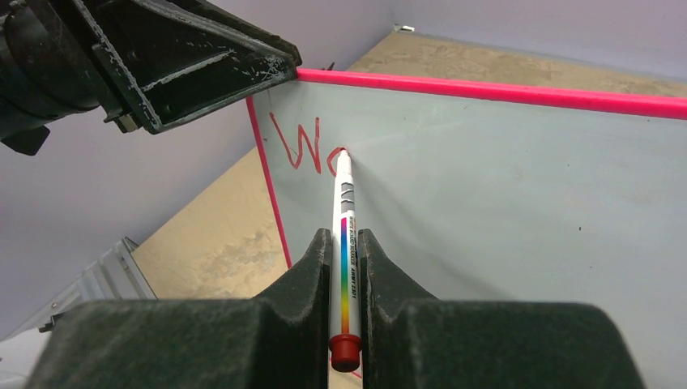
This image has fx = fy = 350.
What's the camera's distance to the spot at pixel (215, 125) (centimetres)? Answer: 64.1 cm
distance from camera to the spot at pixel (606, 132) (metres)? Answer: 0.132 m
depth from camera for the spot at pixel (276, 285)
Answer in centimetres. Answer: 8.7 cm
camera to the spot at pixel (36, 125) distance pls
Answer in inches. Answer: 8.8 in
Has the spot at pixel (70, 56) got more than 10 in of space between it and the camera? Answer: No
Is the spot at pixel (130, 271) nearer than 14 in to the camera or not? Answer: No
